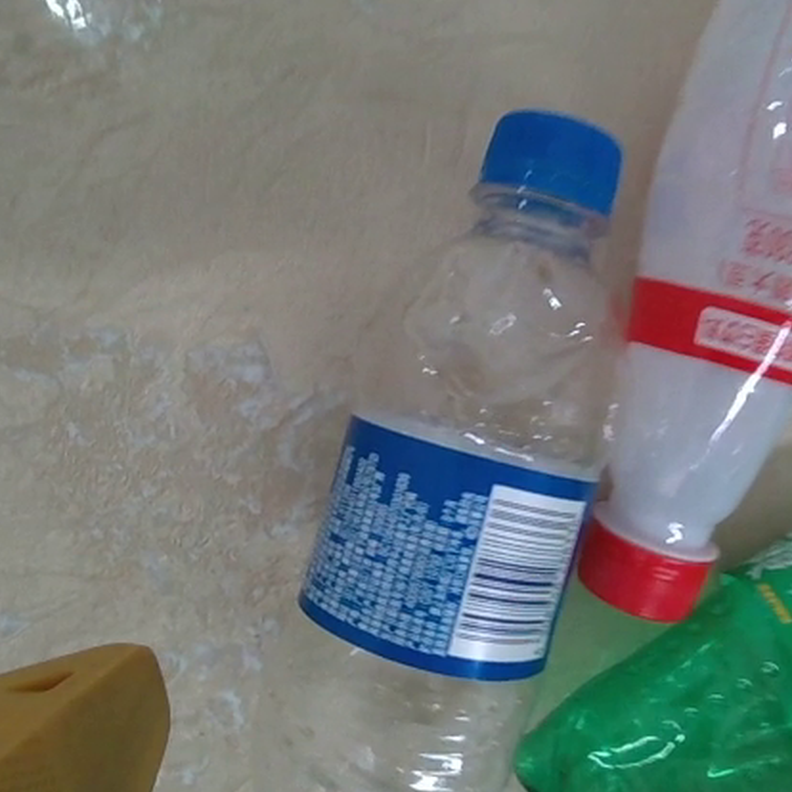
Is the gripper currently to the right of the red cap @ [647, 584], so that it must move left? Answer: No.
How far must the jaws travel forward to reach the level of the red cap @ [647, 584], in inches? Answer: About 2.5 inches along the axis.
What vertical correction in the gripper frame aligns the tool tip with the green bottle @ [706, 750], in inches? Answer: Move the gripper 2.6 inches down.
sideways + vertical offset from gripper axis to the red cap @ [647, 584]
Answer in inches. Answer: Move 1.3 inches right and 1.6 inches down.
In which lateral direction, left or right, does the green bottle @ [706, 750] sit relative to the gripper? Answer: From what I can see, right.
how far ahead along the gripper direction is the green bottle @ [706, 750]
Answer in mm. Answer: About 41 millimetres.
